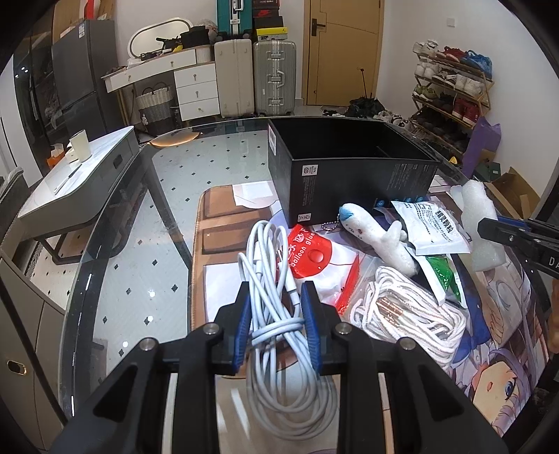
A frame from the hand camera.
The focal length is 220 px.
> Of the surface at (322, 239) and the surface at (414, 329), which has the smaller depth?
surface at (414, 329)
> Tell me the distance from the camera to the desk at (140, 244). (Unit: centimeters) Just the number.
21.4
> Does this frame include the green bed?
no
